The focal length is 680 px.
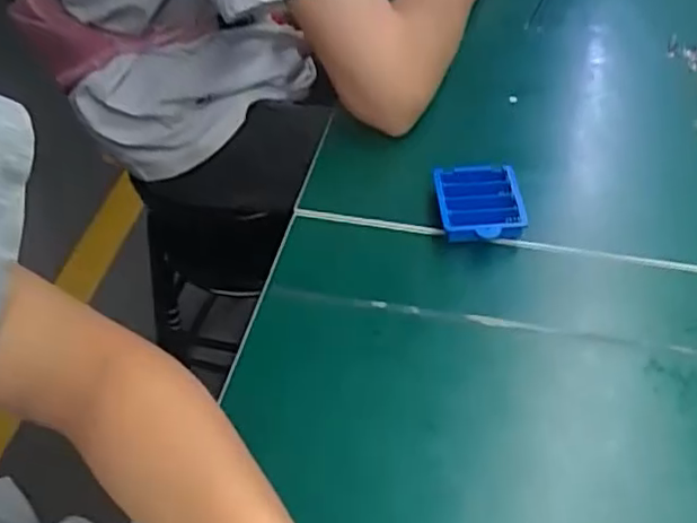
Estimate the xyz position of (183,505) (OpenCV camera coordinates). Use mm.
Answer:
(-81, 122, 340)

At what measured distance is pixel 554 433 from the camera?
41.5cm

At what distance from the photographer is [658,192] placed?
1.915ft

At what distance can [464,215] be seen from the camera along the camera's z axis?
1.701ft

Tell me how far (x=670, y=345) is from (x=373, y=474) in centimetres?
22.5

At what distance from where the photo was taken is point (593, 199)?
0.577m

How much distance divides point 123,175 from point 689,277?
741 millimetres

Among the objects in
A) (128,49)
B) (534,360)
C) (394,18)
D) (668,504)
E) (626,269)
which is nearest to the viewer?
(668,504)

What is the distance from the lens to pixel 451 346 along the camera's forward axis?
45.9 cm

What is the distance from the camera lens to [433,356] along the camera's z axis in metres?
0.456

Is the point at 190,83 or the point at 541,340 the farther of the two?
the point at 190,83

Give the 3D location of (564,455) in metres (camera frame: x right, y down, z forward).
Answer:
(0.135, 0.121, 0.405)

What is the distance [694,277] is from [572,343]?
0.116m

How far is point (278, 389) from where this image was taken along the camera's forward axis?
44.1cm

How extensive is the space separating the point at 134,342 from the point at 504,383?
22.9cm

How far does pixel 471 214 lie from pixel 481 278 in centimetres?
5.2

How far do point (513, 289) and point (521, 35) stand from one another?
1.063ft

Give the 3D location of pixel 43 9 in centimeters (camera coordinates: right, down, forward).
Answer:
(-33.4, -27.4, 85.1)

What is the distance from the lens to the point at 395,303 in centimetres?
49.2

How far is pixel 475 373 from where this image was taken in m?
0.442

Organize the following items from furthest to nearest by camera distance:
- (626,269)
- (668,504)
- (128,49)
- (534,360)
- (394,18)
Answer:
1. (128,49)
2. (394,18)
3. (626,269)
4. (534,360)
5. (668,504)

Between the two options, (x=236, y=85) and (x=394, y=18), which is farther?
(x=236, y=85)

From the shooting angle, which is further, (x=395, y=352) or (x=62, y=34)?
(x=62, y=34)
